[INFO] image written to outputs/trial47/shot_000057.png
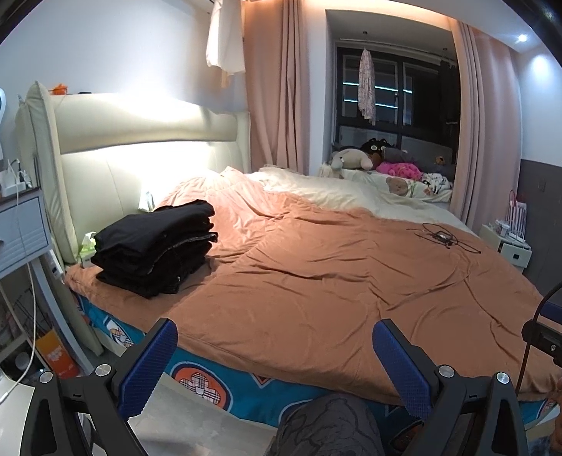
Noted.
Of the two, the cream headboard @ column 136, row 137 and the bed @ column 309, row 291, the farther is the cream headboard.
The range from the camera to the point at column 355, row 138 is 246 cm.
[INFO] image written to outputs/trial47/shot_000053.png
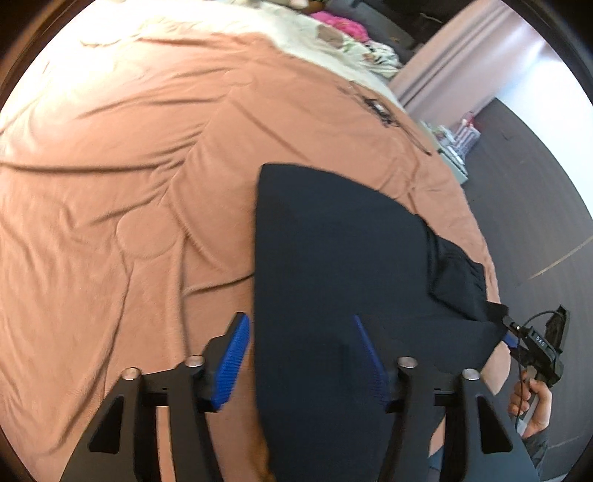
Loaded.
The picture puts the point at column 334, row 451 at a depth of 12 cm.
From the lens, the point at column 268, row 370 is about 14 cm away.
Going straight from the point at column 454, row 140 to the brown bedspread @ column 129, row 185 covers 178 cm.
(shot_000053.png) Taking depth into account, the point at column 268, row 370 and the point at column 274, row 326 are 3 cm apart.
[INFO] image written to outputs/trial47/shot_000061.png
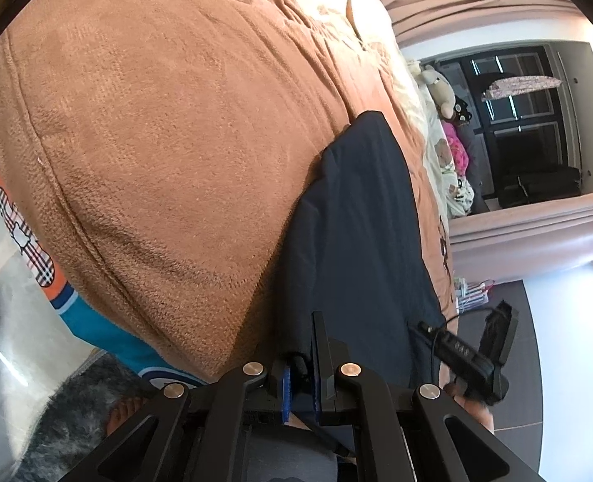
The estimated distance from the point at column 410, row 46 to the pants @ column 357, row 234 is 166 cm.
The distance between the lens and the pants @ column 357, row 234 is 19 cm.
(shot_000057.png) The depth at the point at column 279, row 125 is 181 cm.
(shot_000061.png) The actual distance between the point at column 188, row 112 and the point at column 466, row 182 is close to 195 cm.
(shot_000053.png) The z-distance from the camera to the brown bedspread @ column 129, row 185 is 15 cm.
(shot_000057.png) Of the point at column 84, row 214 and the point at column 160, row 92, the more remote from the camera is the point at column 160, row 92.
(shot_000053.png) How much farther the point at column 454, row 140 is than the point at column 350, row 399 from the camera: 102 cm.
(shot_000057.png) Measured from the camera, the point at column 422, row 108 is 210 cm away.
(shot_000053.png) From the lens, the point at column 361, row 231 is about 21 cm away.
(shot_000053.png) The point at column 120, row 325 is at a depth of 11 cm.
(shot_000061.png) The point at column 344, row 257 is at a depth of 17 cm.
